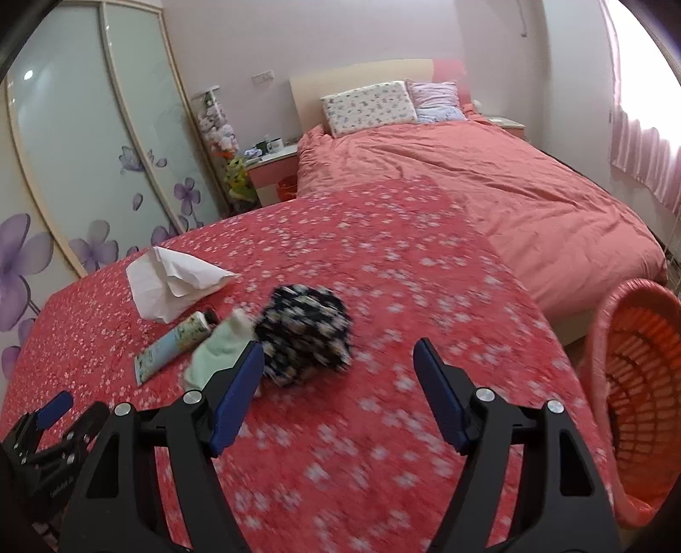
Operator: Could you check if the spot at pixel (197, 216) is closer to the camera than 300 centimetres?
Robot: Yes.
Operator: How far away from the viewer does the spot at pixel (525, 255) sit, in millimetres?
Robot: 529
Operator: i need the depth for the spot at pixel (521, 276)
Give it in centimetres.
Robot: 49.1
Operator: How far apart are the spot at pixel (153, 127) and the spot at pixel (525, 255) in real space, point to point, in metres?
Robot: 1.984
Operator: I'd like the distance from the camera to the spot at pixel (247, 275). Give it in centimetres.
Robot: 28.0
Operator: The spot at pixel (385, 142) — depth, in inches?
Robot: 54.3
